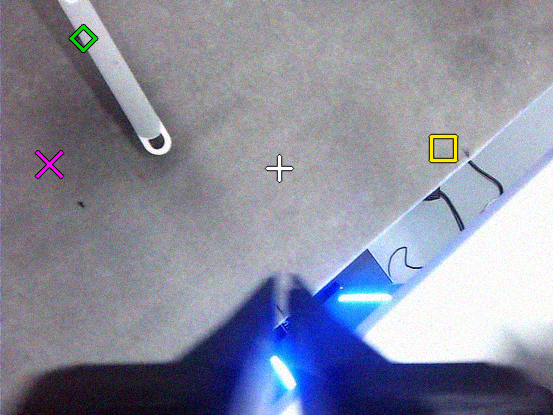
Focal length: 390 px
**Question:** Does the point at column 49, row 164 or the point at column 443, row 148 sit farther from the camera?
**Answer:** the point at column 443, row 148

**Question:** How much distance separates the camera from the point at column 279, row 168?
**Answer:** 31.2 cm

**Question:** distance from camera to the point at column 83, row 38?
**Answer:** 27.5 cm

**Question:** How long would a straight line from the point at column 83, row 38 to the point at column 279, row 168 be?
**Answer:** 16.6 cm

